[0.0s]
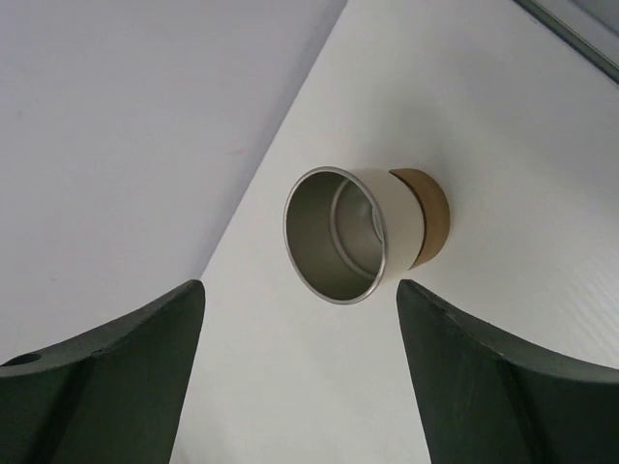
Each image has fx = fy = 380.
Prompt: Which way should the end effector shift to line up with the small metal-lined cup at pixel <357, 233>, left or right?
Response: Right

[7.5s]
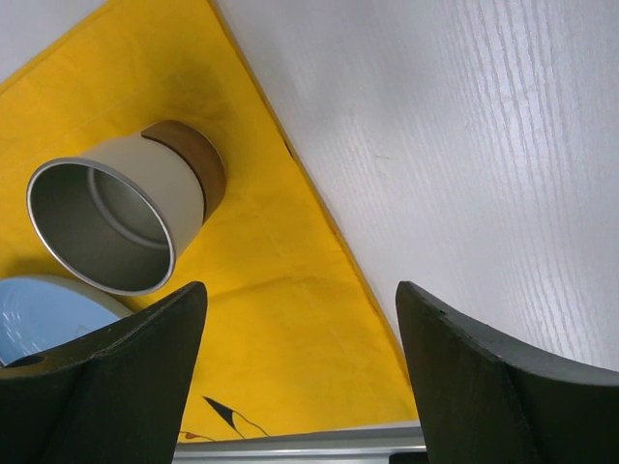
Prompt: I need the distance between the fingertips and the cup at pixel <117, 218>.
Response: 14.7 centimetres

